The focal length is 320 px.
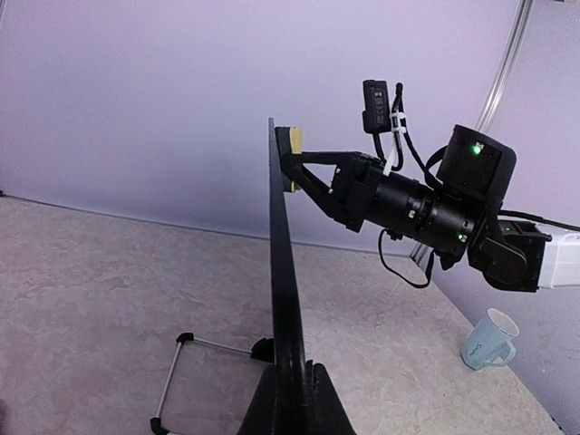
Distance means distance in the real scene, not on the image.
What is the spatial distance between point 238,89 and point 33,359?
55.0 centimetres

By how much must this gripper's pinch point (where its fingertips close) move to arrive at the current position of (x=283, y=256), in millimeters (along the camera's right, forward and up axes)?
(-4, 0, 40)

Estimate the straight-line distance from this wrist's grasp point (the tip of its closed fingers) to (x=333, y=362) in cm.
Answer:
39.9

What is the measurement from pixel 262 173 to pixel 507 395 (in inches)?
27.54

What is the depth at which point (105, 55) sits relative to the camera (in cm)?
45.4

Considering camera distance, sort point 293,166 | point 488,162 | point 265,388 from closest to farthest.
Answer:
1. point 265,388
2. point 488,162
3. point 293,166

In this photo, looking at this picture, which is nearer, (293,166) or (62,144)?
(293,166)

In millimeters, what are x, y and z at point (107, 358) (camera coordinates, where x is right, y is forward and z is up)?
(-219, 314, -167)

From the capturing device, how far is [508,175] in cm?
25.2

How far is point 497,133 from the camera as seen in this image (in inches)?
30.12

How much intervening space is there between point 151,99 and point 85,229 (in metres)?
0.269

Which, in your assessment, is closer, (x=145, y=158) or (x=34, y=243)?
(x=34, y=243)

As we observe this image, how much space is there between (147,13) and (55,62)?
0.628 feet

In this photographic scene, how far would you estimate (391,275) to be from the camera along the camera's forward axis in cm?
77.4

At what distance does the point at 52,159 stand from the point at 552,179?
3.678 ft

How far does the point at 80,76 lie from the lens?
17.87 inches

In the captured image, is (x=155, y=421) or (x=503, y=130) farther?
(x=503, y=130)

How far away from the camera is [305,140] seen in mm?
668

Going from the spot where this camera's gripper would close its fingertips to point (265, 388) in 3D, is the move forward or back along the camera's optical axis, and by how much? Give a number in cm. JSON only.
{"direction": "back", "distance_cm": 1.8}

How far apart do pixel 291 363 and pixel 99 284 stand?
17.69 inches

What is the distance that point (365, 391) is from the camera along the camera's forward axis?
41.1cm

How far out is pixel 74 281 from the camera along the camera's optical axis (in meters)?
0.393

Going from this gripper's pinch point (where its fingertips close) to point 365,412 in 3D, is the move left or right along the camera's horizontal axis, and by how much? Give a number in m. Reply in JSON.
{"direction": "right", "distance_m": 0.101}

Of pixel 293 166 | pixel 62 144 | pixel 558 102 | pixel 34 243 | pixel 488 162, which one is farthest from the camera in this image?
pixel 558 102

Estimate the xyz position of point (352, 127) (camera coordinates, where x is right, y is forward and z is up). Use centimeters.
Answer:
(13.6, 68.6, 20.2)

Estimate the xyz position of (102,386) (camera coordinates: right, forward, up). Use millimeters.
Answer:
(-209, 279, -187)

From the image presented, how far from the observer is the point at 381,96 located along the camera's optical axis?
28.3cm
